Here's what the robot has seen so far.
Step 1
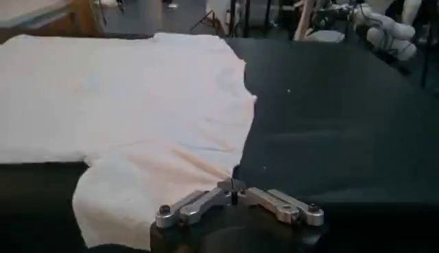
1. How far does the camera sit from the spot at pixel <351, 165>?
around 25.6 cm
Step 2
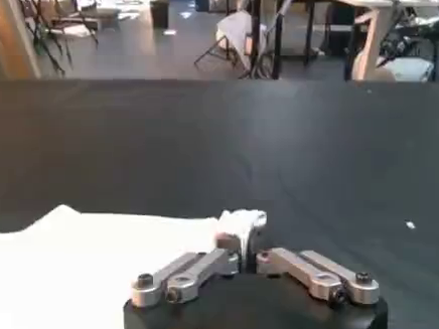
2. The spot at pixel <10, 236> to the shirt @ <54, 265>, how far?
around 4.5 cm
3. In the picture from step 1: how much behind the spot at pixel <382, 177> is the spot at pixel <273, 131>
around 5.7 cm
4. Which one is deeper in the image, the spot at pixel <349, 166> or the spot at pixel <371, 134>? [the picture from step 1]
the spot at pixel <371, 134>
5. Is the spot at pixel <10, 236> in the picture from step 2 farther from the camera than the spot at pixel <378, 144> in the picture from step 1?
nope
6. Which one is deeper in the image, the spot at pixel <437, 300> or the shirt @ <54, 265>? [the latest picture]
the shirt @ <54, 265>
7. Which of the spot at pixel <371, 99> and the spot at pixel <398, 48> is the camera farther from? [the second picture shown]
the spot at pixel <398, 48>
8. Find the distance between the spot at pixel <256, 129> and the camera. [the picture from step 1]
around 30.4 cm
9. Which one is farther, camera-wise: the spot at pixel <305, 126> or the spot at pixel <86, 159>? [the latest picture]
the spot at pixel <305, 126>
